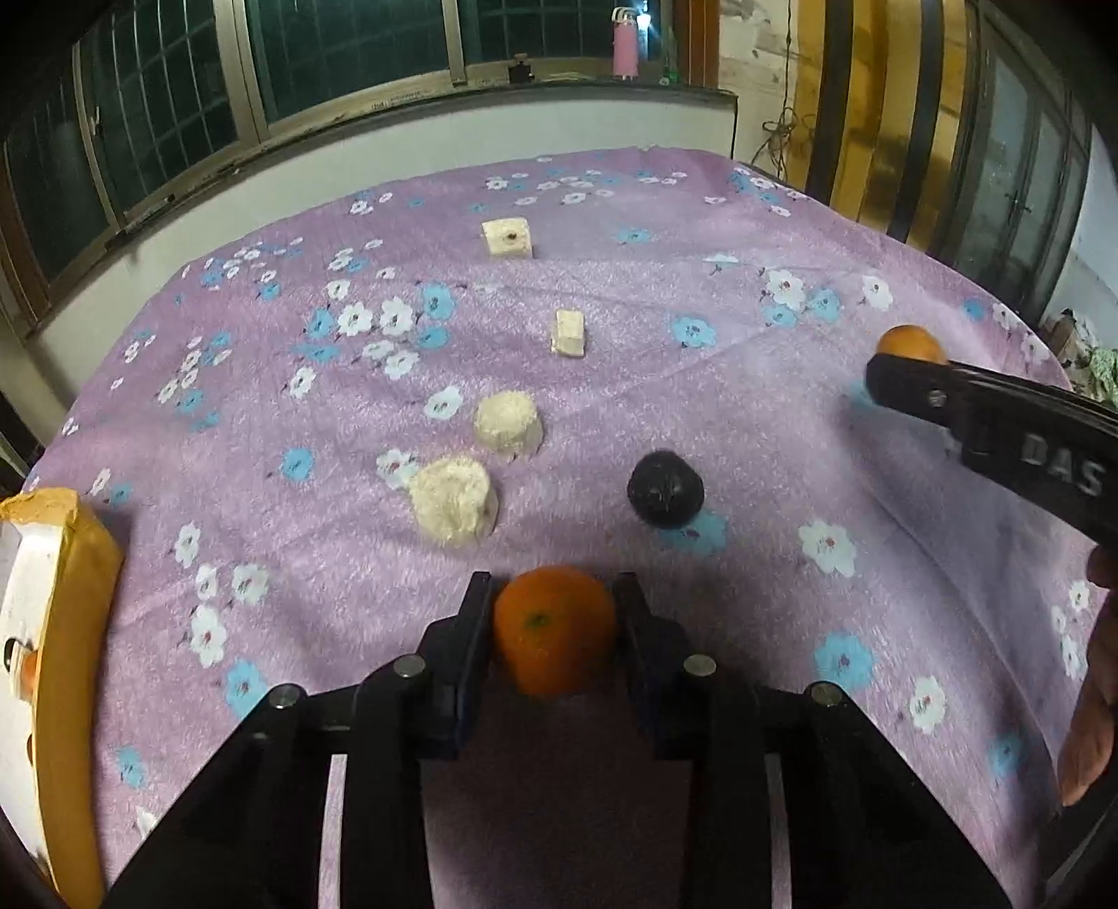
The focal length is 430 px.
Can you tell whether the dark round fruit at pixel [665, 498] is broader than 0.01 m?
yes

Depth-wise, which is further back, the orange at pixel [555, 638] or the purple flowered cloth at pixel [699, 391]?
purple flowered cloth

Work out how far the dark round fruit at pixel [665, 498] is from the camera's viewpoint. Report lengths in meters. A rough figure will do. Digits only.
0.12

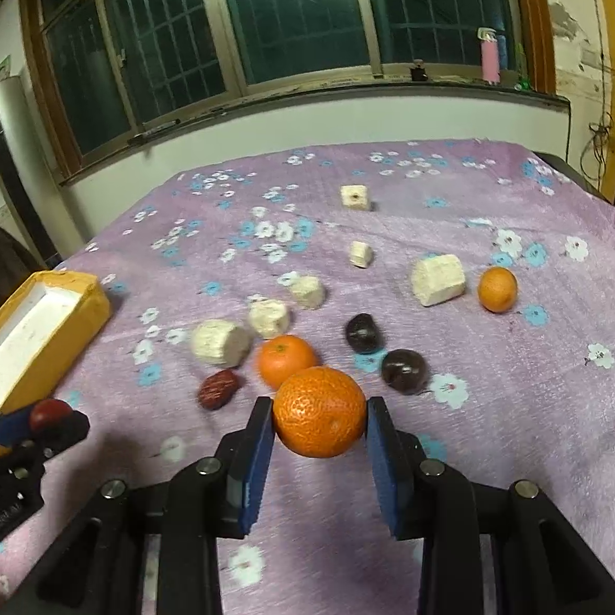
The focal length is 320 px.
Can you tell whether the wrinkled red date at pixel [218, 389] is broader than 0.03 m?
no

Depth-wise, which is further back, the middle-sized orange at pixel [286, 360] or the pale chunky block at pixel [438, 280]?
pale chunky block

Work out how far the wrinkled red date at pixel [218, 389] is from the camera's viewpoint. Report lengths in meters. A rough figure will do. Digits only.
0.18

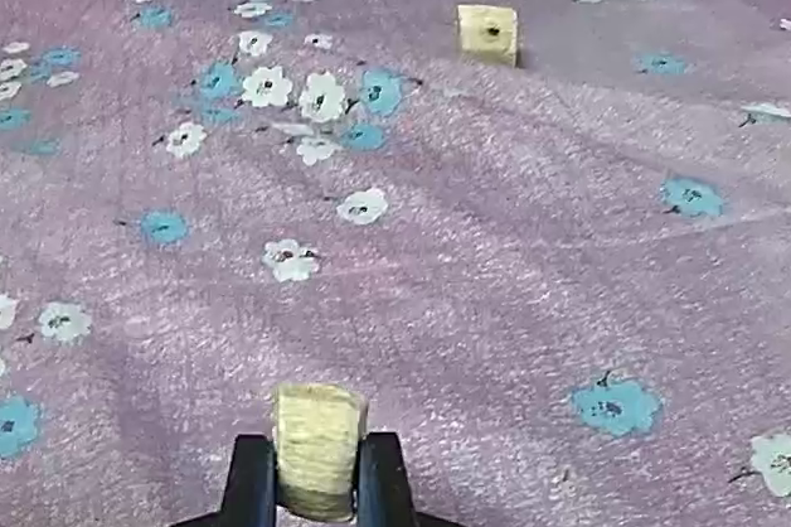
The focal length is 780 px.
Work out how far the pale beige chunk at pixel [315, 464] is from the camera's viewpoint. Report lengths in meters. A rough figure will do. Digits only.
0.11

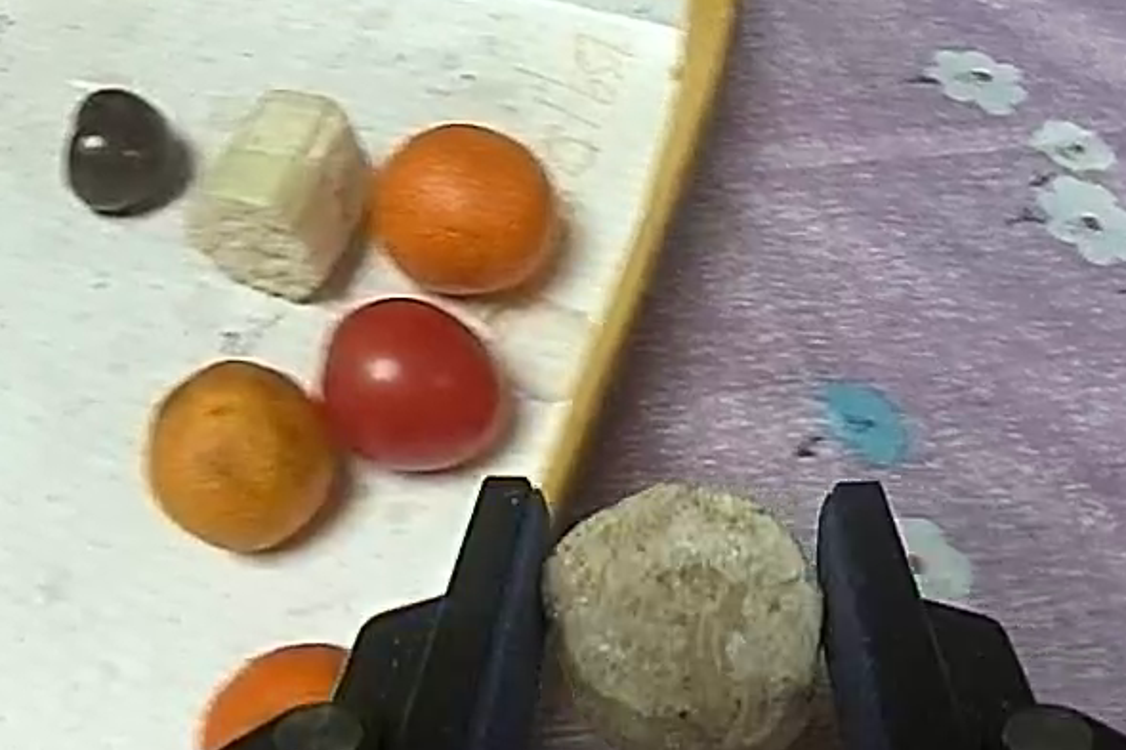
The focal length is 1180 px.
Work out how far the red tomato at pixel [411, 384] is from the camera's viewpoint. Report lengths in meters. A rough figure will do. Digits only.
0.18

